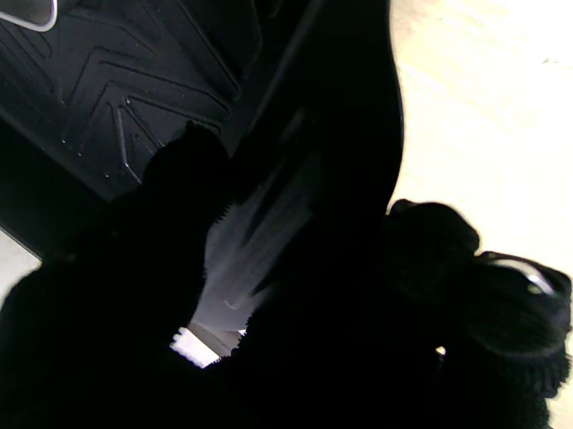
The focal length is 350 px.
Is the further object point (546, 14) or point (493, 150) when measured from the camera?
point (493, 150)

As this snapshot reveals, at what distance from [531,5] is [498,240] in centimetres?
17.8

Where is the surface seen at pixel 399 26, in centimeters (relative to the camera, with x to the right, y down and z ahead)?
(6.5, -11.2, 21.8)

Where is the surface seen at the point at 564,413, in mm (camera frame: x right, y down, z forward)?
(329, 239, 453)

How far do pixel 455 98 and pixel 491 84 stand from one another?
20mm

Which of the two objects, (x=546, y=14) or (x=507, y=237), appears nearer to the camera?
(x=546, y=14)

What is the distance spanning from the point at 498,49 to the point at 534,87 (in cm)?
3.1

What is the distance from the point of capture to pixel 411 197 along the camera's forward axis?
31.2 centimetres

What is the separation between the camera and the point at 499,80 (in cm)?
21.7

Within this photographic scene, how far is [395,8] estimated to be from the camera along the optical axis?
0.212 meters

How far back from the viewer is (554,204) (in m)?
0.259

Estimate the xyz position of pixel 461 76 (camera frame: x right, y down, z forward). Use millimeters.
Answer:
(103, -83, 224)

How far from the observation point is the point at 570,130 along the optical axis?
0.221 meters

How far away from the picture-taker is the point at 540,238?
284 mm

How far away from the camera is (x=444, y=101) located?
241mm

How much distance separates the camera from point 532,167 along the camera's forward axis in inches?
9.72

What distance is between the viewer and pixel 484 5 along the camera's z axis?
19.4 centimetres

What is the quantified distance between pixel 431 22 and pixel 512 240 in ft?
0.600

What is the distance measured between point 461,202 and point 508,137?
0.213ft

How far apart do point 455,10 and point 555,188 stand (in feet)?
0.443
